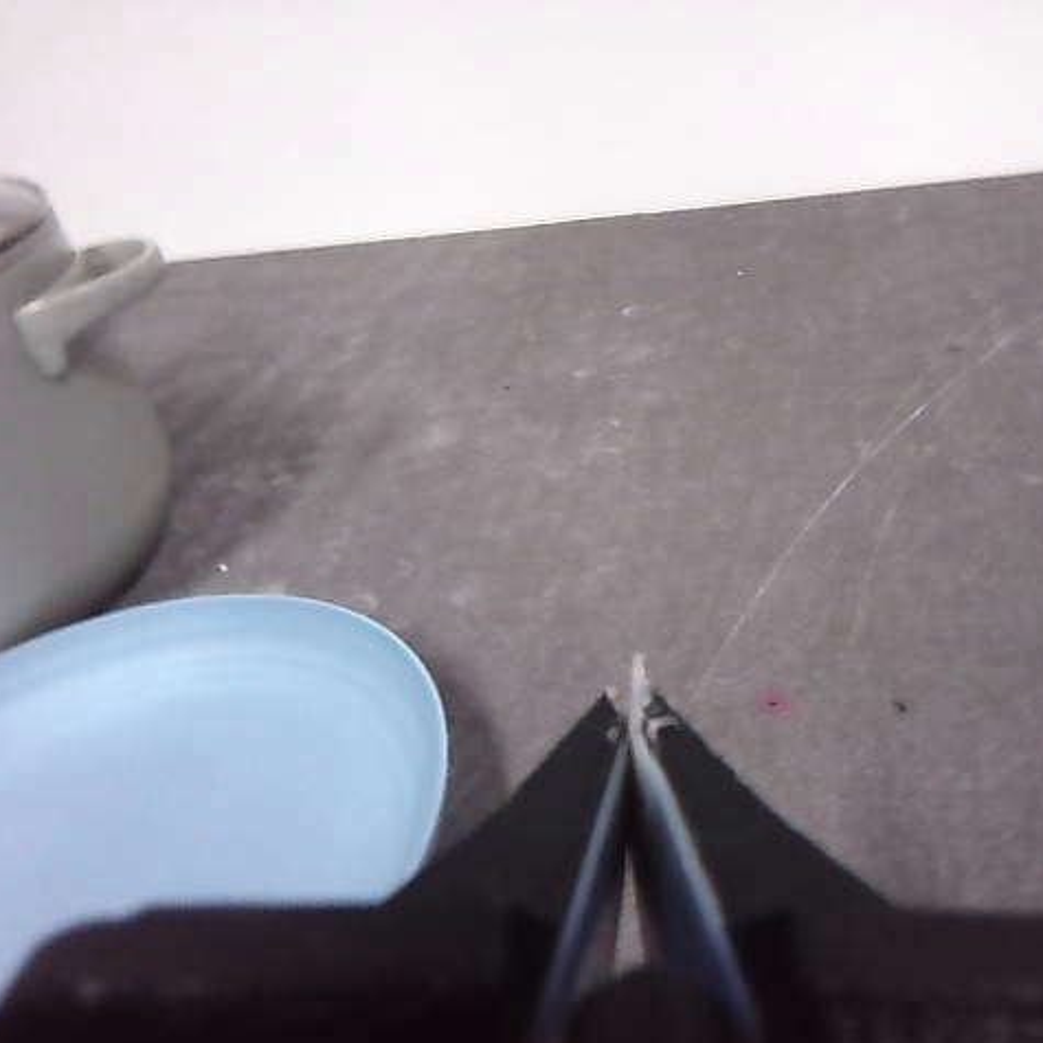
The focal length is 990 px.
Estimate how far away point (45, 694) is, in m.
0.328
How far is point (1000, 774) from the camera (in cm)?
26.8
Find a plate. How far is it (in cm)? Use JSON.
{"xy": [152, 791], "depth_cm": 29.7}
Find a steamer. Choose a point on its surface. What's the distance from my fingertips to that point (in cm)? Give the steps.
Where the fingertips would meet: at (631, 715), depth ≈ 13.4 cm
Steamer: at (12, 418), depth ≈ 32.8 cm
Forward = object depth - fingertip depth = 32.8 - 13.4 = 19.4 cm
Right of the fingertips ≈ -20.4 cm
Down from the fingertips ≈ -6.1 cm
Straight-line distance = sqrt(forward^2 + right^2 + down^2) = sqrt(19.4^2 + (-20.4)^2 + (-6.1)^2) = 28.8 cm
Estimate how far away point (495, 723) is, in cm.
31.0
